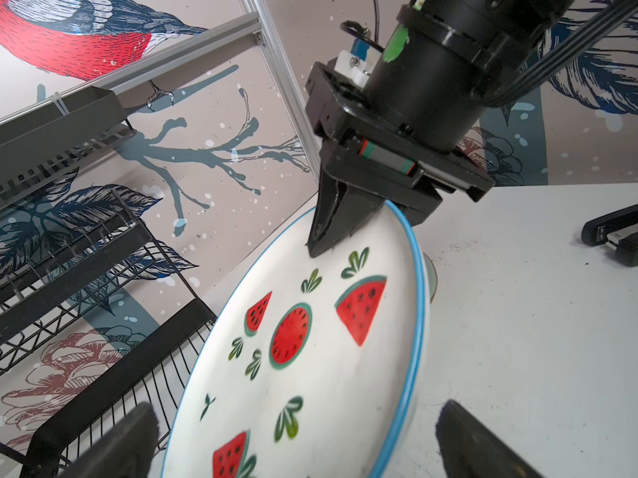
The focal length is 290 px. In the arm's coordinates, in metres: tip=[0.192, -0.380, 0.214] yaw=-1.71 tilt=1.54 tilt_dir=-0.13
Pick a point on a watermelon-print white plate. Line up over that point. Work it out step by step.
Watermelon-print white plate: pixel (297, 407)
Going straight down, the gripper lands at: (324, 462)
Error right in the image ≈ -0.013 m
Error up in the image ≈ 0.028 m
Image right, in the arm's axes = (cos(yaw), sin(yaw)) = (cos(-1.71), sin(-1.71)) = (-0.139, -0.990)
Image up, in the arm's axes = (-sin(yaw), cos(yaw)) = (0.990, -0.139)
Move = error right * image right + error up * image up = -0.013 * (-0.139, -0.990) + 0.028 * (0.990, -0.139) = (0.030, 0.009) m
Goal = tip + move = (0.192, -0.380) + (0.030, 0.009) = (0.222, -0.371) m
Distance to move = sqrt(0.030^2 + 0.009^2) = 0.031 m
Lined up to begin with (within 0.02 m)? 0.031 >= 0.02, so no
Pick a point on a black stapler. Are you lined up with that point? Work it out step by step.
Black stapler: pixel (635, 233)
Going straight down, the gripper lands at: (324, 462)
Error right in the image ≈ 0.296 m
Error up in the image ≈ 0.192 m
Image right, in the arm's axes = (cos(yaw), sin(yaw)) = (cos(-1.71), sin(-1.71)) = (-0.139, -0.990)
Image up, in the arm's axes = (-sin(yaw), cos(yaw)) = (0.990, -0.139)
Move = error right * image right + error up * image up = 0.296 * (-0.139, -0.990) + 0.192 * (0.990, -0.139) = (0.149, -0.320) m
Goal = tip + move = (0.192, -0.380) + (0.149, -0.320) = (0.341, -0.700) m
Distance to move = sqrt(0.149^2 + (-0.320)^2) = 0.353 m
Lined up (within 0.02 m)? 0.353 >= 0.02, so no
